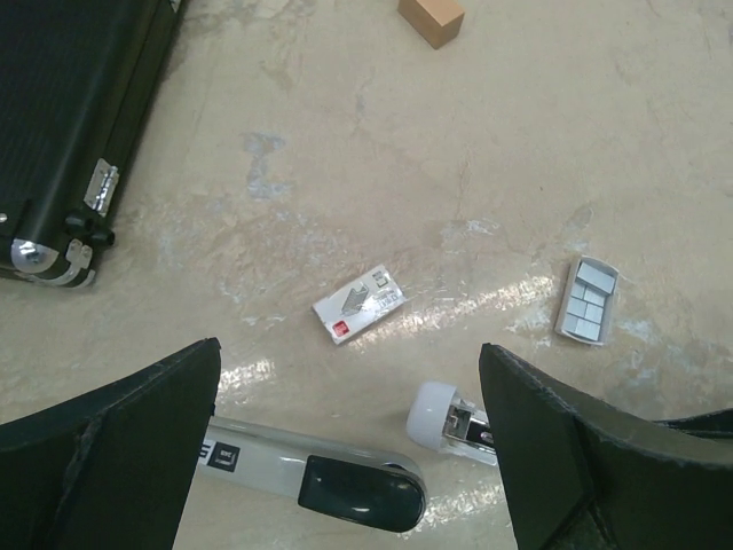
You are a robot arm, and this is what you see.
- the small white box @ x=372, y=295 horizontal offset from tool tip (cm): right: 0.8
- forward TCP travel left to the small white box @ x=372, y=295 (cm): 10.5
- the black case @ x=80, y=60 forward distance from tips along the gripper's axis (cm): 20.2
